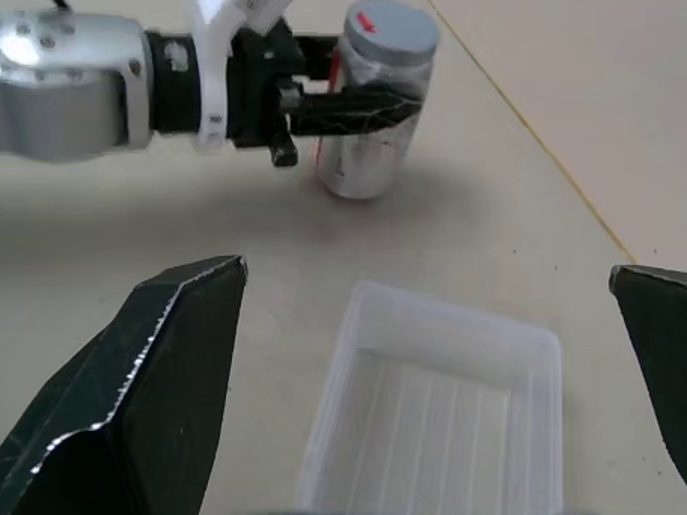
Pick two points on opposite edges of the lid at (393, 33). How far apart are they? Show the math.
Physical span ≈ 4.7 cm
Endpoints: (347, 18), (436, 47)
Span in pixels = √((436 − 347)² + (47 − 18)²) = 94 px
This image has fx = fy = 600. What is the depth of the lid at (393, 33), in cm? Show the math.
Distance from the camera = focal length × physical span / span in pixels = 600 × 4.7 / 94 = 30.0 cm
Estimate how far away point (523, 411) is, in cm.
28.9
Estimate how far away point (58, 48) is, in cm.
24.2
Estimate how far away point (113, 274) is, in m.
0.296
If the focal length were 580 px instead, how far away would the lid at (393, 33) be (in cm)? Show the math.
Distance from the camera = focal length × physical span / span in pixels = 580 × 4.7 / 94 = 29.0 cm
